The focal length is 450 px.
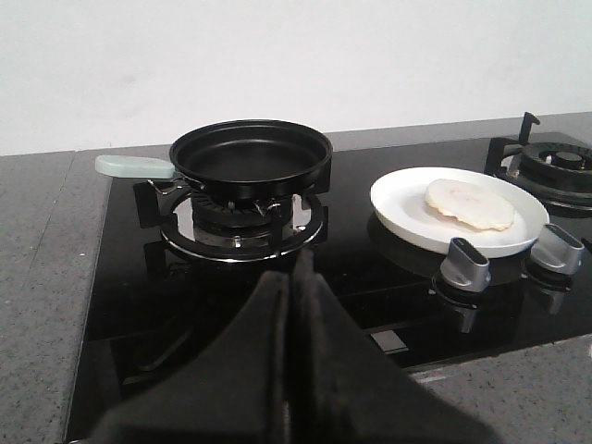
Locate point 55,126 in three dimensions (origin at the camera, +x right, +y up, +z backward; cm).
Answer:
(-35.1, 11.0, -66.7)

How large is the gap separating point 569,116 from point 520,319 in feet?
2.275

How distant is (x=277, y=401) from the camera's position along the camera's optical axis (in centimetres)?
7.1

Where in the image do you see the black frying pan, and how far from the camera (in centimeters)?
(249, 158), 50.7 centimeters

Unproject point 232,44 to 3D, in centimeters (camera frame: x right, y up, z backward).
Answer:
(-9.6, 23.5, -68.3)

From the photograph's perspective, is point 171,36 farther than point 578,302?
Yes

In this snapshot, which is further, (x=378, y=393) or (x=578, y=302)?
(x=578, y=302)

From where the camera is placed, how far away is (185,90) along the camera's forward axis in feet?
2.282

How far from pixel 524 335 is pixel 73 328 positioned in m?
0.351

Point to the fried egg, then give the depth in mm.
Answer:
[468,203], 504 mm

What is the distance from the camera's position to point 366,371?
0.222ft

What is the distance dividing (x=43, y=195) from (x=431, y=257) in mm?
460

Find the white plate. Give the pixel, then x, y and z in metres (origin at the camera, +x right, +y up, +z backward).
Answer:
(397,205), at (0.117, -0.005, -0.530)

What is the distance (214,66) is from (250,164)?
0.265 meters

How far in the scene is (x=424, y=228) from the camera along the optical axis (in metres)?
0.495

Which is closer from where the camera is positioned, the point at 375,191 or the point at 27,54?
the point at 375,191

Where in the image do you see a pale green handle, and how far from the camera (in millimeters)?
(132, 166), 372 millimeters

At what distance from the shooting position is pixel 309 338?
0.084m

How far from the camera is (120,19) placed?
62.6cm

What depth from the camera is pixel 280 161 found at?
1.638ft

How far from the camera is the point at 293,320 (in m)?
0.102
